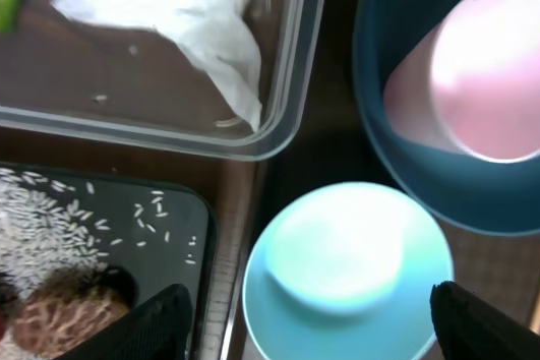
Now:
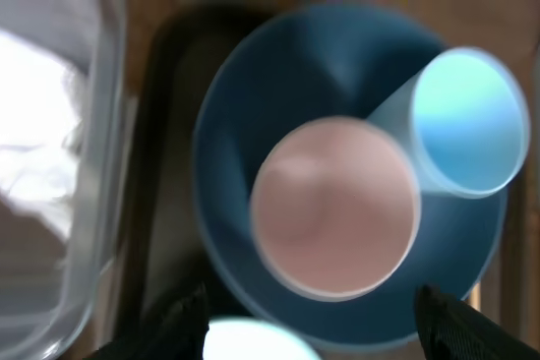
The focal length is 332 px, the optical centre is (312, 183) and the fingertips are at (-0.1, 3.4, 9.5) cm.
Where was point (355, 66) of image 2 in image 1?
out of view
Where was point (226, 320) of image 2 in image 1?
[363, 184]
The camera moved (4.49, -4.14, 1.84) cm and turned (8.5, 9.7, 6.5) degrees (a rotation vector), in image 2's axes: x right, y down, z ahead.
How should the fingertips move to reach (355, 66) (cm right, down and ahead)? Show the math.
Same point in image 1: out of view, so can't triangulate
Estimated depth ≈ 23.2 cm
Right of the camera = (x − centre x) × depth / focal length = (355 − 312) × 23.2 / 332 = 3.0 cm
Down from the camera = (y − centre y) × depth / focal length = (66 − 183) × 23.2 / 332 = -8.2 cm
Offset = (right, down, depth) − fingertips = (3.0, -8.2, 23.2) − (-0.1, 3.4, 9.5) = (3.1, -11.6, 13.7) cm
Between the fingers? no
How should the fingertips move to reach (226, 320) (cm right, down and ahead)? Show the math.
Same point in image 1: (363, 184)
Lens distortion: small
Without the rotation = (363, 184) rotated by (-8.5, -9.7, -6.5) degrees = (309, 231)
Parallax in y = 231 − 320 = -89 px
Pixels from centre = 231 − 183 = 48 px
Depth = (focal length × move down − pixels from centre × move ahead) / parallax = (332 × (-4.14) − 48 × 1.84) / (-89) = (-1374.48 − 88.32) / (-89) = -1462.8 / (-89) = 16.4 cm
Right of the camera = (x − centre x) × depth / focal length = (226 − 312) × 16.4 / 332 = -4.2 cm
Down from the camera = (y − centre y) × depth / focal length = (320 − 183) × 16.4 / 332 = 6.8 cm
Offset = (right, down, depth) − fingertips = (-4.2, 6.8, 16.4) − (-0.1, 3.4, 9.5) = (-4.1, 3.4, 6.9) cm
Between the fingers? no
